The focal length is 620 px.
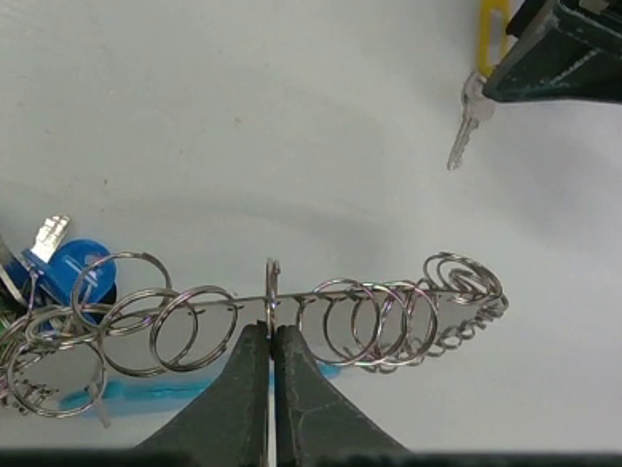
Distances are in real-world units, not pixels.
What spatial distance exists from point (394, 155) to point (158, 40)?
0.420 feet

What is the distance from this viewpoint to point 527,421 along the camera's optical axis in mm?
409

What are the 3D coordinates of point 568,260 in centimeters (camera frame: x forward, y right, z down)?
(41.3, 16.8, 1.8)

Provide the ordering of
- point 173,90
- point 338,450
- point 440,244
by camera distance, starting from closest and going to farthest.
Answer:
point 338,450 < point 173,90 < point 440,244

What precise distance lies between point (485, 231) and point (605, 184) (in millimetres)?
127

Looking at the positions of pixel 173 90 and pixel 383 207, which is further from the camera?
pixel 383 207

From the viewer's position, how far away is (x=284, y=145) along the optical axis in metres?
0.265

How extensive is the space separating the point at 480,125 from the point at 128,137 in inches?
7.77

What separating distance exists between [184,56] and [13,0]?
60 millimetres

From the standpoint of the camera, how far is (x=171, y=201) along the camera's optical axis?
0.236 meters

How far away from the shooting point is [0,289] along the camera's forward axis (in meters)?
0.189

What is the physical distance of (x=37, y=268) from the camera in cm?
19.8

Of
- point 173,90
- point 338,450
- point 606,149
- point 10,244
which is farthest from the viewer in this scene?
point 606,149

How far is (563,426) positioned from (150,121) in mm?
363

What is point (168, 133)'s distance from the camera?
23.2cm

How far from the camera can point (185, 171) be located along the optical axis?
238 mm

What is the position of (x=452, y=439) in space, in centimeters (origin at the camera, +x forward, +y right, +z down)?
(36.3, 8.3, 12.1)

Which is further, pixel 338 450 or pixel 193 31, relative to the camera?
pixel 193 31

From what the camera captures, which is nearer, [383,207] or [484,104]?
[383,207]

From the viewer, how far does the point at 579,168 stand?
406 mm

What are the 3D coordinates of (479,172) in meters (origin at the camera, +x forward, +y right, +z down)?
(0.346, 0.091, -0.033)

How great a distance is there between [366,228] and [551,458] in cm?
26.6

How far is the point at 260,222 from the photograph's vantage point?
0.262 meters
